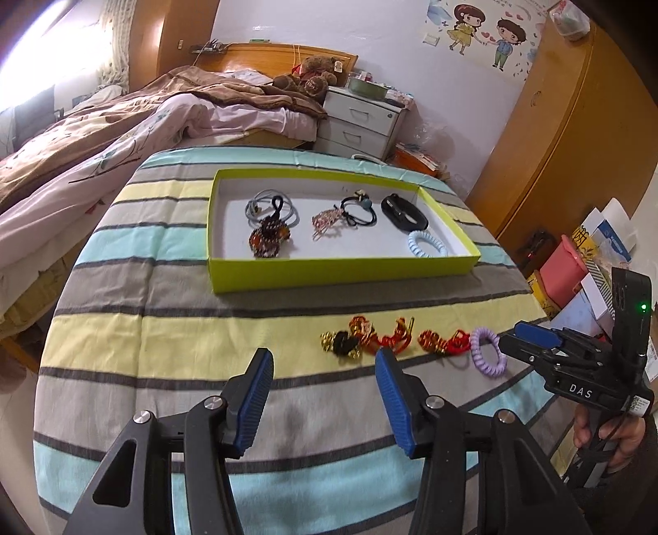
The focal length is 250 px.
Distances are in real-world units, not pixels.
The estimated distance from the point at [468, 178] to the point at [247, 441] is 73.0 inches.
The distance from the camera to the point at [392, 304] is 8.4 inches.
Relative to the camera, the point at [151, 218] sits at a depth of 8.1 inches.
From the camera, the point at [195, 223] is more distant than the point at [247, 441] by 5.8 inches.
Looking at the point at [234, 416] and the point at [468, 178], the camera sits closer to the point at [234, 416].
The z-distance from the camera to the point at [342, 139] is 46.5 inches.
